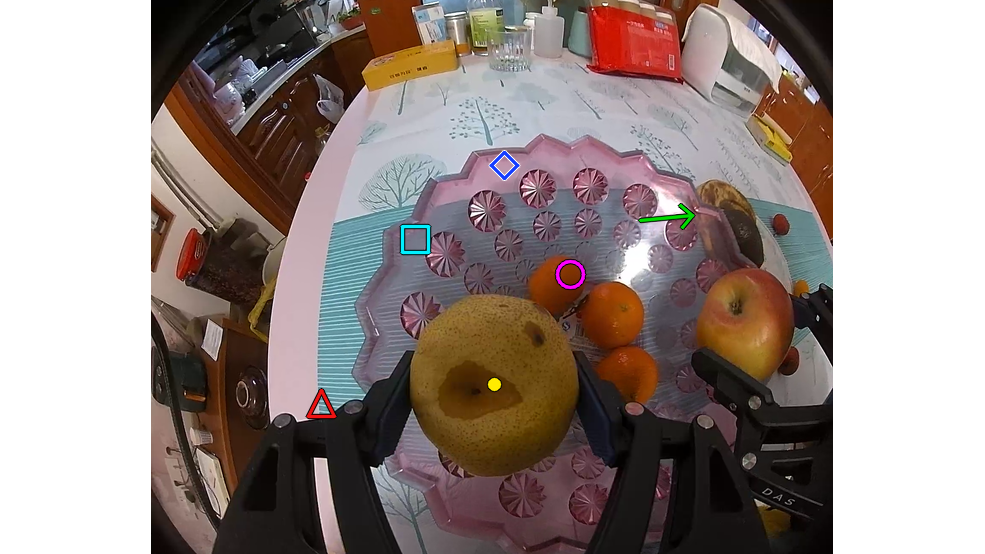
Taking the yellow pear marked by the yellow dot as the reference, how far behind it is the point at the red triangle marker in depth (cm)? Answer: 9.6 centimeters
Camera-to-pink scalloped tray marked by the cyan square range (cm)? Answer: 15.6 centimeters
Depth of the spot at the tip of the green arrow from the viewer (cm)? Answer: 15.6 centimeters
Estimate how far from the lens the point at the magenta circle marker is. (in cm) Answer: 16.5 centimeters
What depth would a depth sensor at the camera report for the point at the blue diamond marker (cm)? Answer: 17.1 centimeters
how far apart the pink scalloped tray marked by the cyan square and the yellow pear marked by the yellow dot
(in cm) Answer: 10.9 centimeters
